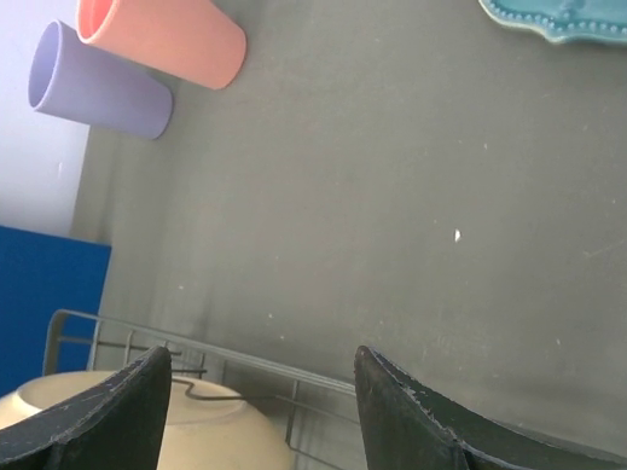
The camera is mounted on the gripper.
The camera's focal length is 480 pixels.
### What forward advance puts the fingertips level with the peach plate seen at (214, 450) (cm)?
1.3 centimetres

### How far left or right should I steer the arm to line up with the peach plate seen at (214, 450) (cm)?
left: 2.7 centimetres

